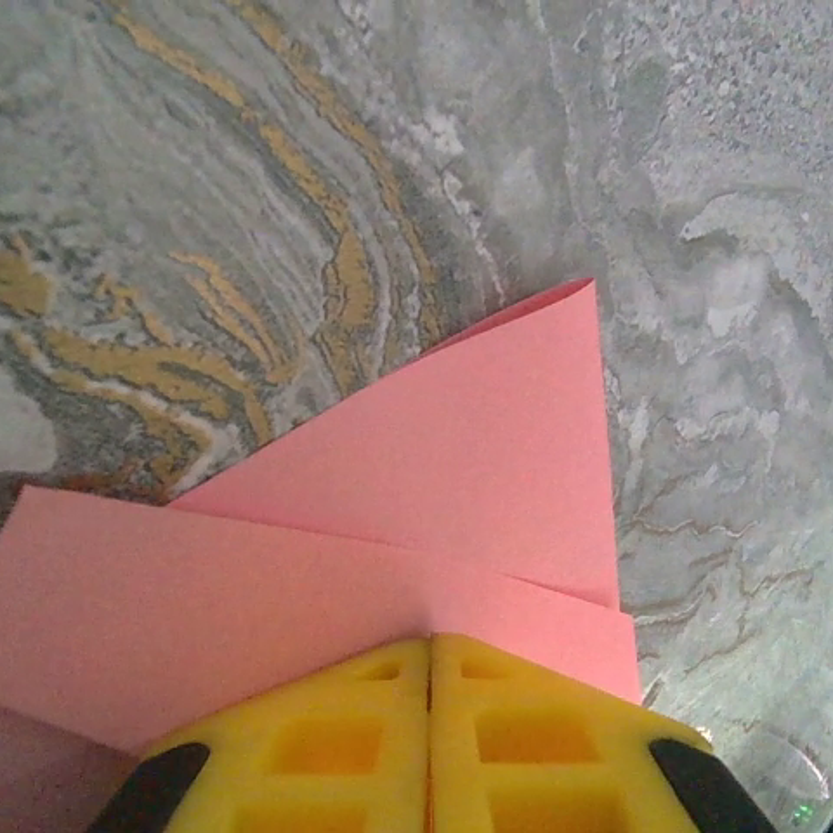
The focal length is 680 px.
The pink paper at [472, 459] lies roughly 31 mm from the fingertips.
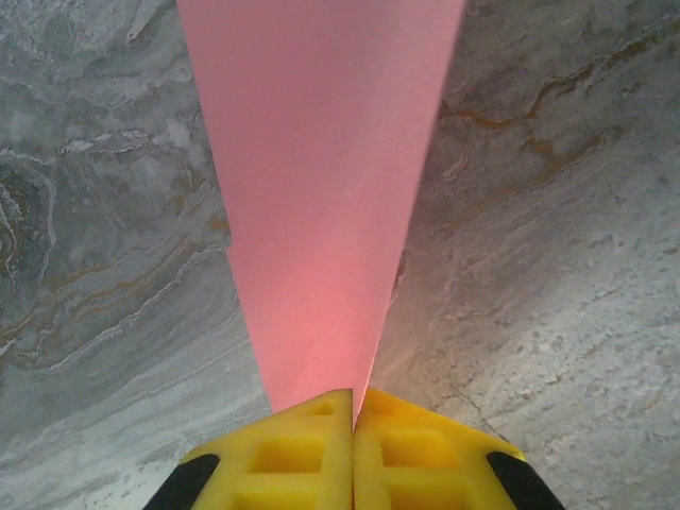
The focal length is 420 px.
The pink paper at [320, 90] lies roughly 80 mm from the fingertips.
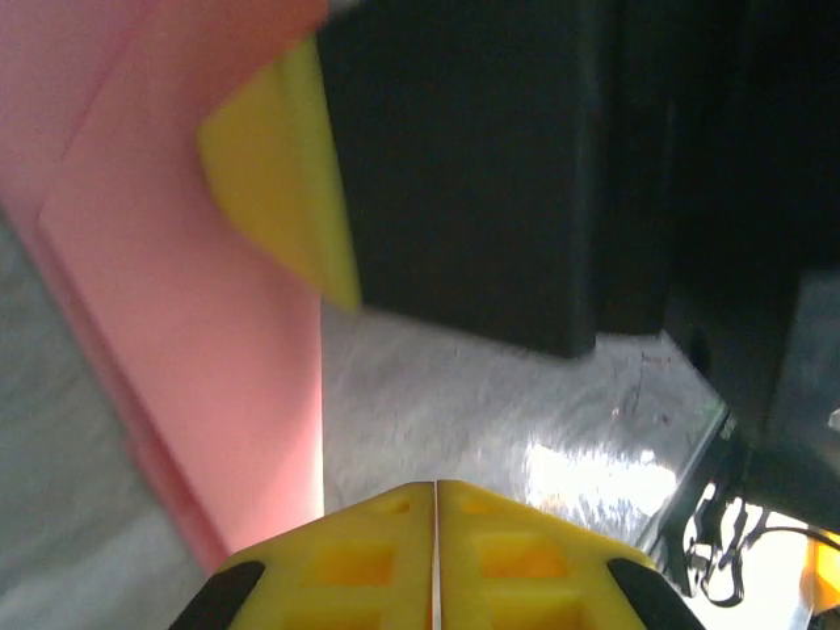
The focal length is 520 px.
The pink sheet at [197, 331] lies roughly 56 mm from the fingertips.
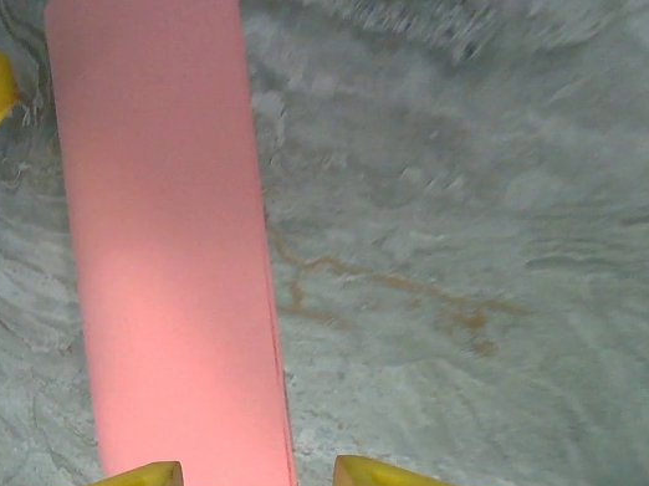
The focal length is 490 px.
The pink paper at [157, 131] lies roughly 133 mm from the fingertips.
